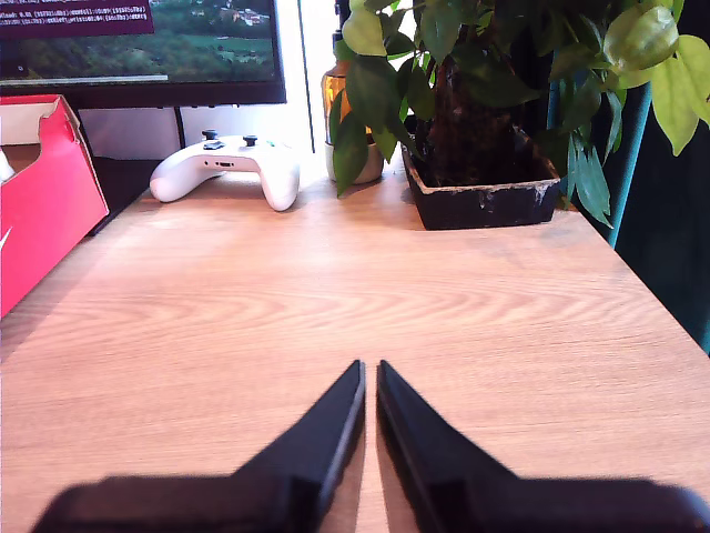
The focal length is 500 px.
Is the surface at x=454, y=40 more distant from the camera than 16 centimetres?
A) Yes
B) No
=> A)
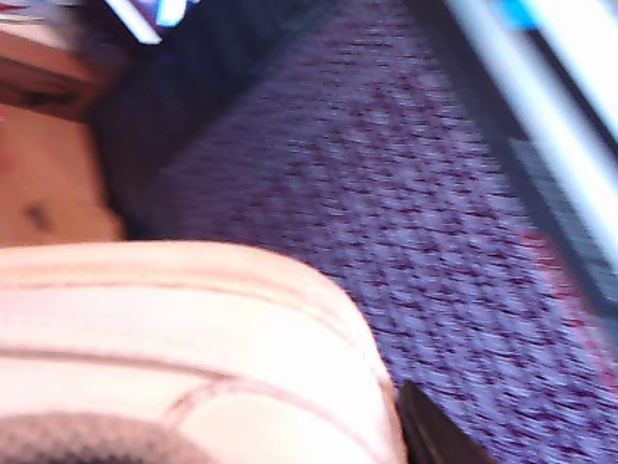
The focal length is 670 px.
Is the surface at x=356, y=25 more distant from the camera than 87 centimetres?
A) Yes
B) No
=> B)
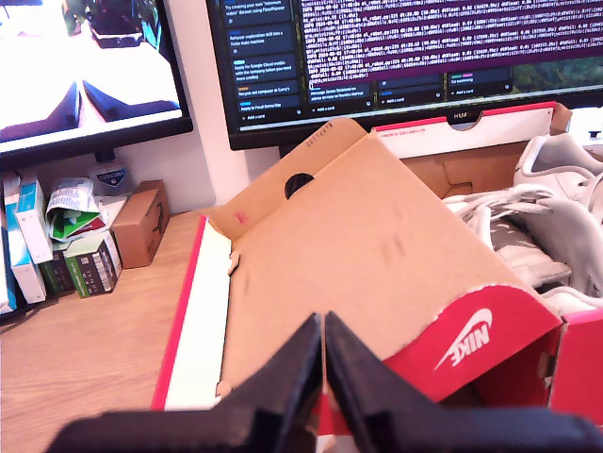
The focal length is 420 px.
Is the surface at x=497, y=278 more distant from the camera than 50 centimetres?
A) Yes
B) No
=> B)
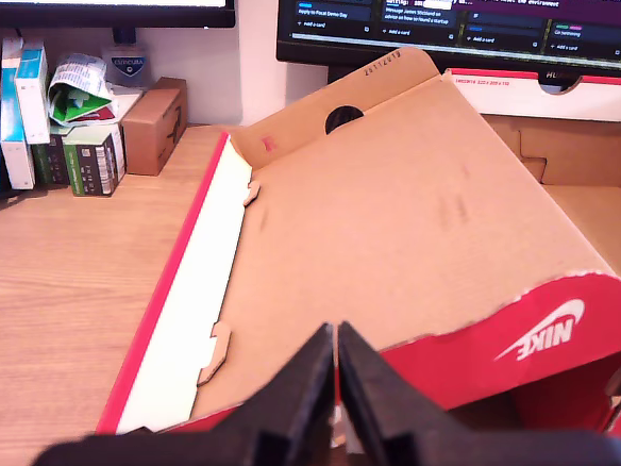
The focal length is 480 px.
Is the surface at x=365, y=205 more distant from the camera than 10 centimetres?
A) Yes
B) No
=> A)
